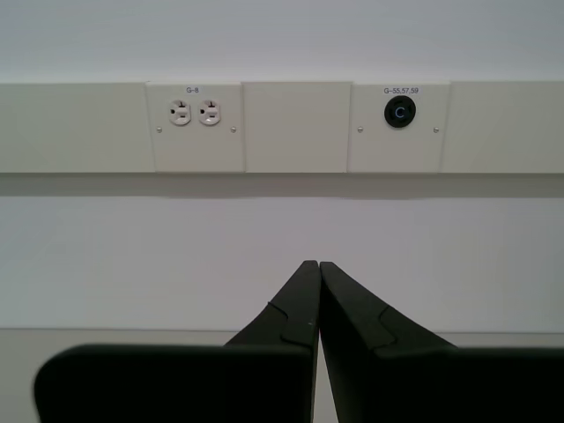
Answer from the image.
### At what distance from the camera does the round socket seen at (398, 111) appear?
380 mm

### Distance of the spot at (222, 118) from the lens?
383 mm

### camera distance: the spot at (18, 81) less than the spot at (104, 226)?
yep

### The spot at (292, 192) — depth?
445 mm

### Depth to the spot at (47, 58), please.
385 mm

